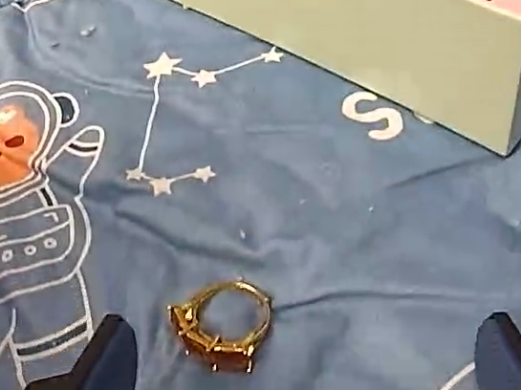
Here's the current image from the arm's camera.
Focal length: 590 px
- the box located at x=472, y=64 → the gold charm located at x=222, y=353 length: 0.10 metres
